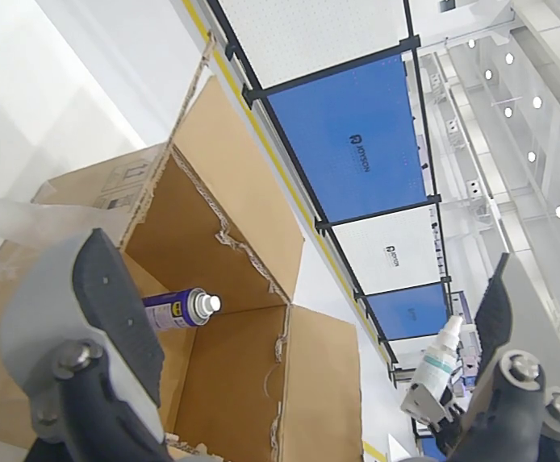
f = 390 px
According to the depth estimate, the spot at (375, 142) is 293 centimeters from the camera.
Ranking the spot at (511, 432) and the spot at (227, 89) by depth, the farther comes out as the spot at (227, 89).
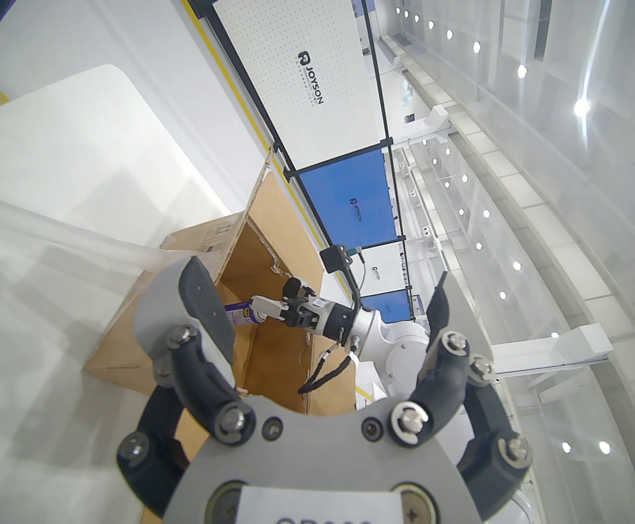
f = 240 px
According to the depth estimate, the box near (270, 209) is 43 centimeters from the camera.
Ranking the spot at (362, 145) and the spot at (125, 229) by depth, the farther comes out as the spot at (362, 145).
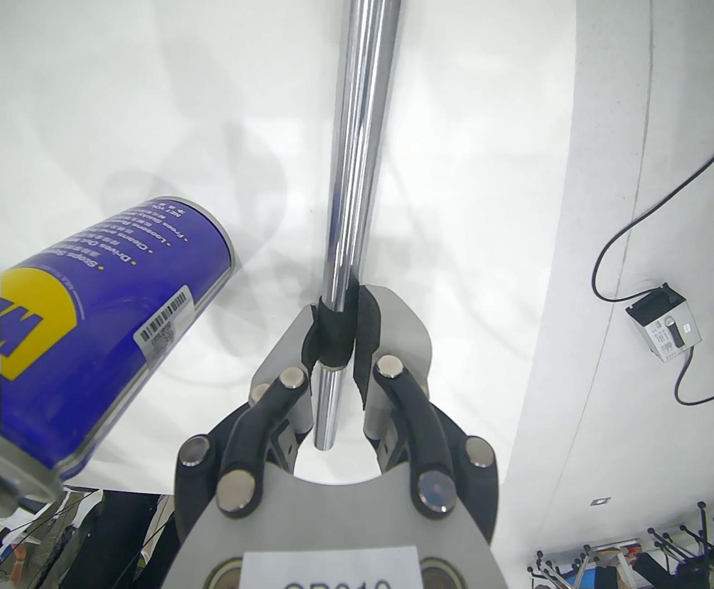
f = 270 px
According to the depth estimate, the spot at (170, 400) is 19 centimeters from the camera.
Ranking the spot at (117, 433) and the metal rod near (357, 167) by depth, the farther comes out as the spot at (117, 433).
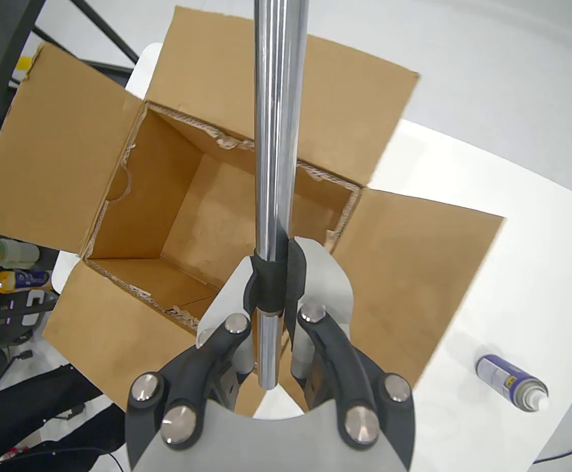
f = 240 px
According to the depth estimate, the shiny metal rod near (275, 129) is 8 centimeters from the camera.
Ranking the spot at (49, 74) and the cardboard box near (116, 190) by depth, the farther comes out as the cardboard box near (116, 190).
